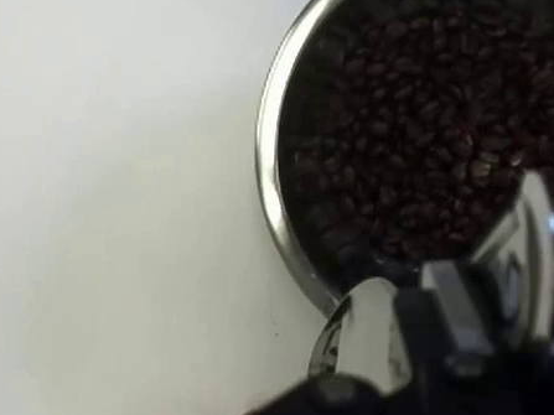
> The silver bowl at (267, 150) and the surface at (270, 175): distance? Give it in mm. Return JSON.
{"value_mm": 11}
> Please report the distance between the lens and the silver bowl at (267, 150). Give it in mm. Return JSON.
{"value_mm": 407}
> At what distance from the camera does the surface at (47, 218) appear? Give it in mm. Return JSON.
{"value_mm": 471}
